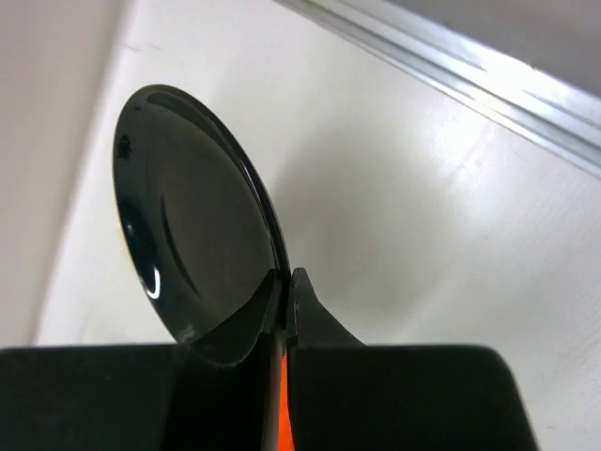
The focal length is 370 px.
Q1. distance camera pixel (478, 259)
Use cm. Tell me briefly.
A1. 25.2 cm.

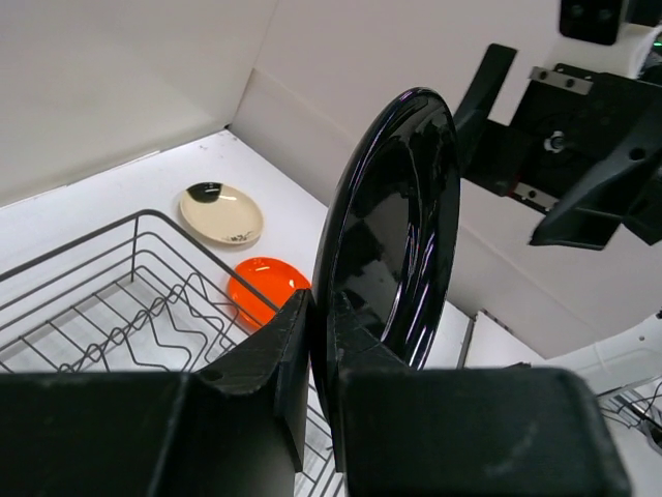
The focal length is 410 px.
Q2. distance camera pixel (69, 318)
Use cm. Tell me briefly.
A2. 49.4 cm.

